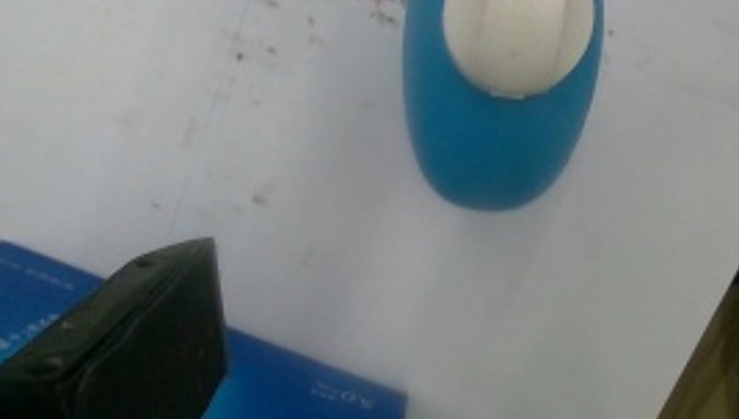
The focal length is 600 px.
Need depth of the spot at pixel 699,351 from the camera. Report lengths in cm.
About 42.7 cm.
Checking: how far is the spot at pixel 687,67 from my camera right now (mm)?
294 mm from the camera.
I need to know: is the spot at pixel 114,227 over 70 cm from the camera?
Nope
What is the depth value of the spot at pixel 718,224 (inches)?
Its depth is about 12.0 in.
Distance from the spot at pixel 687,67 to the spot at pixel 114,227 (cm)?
It comes to 31.4 cm.
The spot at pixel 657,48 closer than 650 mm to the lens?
Yep
